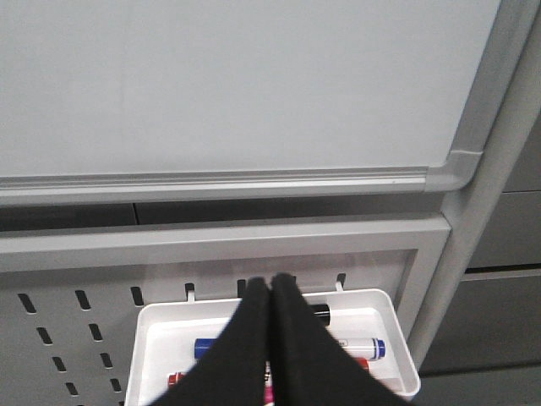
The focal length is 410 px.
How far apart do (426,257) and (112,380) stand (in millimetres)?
304

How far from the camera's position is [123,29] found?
19.6cm

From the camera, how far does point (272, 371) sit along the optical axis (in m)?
0.098

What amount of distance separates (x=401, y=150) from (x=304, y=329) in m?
0.191

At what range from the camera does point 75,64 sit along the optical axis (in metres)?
0.203

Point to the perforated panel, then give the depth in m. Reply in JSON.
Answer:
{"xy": [77, 331], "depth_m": 0.342}

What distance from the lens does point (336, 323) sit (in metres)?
0.330

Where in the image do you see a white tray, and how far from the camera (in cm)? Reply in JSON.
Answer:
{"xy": [397, 339], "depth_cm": 30.6}

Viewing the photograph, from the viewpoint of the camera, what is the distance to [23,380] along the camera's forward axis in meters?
0.375

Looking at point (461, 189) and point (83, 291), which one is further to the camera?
point (83, 291)

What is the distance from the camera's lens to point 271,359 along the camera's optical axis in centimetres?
9.5

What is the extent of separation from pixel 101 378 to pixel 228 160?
27.2cm

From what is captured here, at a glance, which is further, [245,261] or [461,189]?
[245,261]

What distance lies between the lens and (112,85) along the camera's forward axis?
8.30 inches

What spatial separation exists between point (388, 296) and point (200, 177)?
18.3 centimetres

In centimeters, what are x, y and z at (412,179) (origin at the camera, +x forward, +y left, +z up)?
(26.5, -8.8, 0.9)

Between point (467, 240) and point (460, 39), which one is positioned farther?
point (467, 240)

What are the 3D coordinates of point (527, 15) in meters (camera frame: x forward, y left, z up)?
(0.205, -0.125, 0.088)

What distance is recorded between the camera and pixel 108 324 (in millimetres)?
340
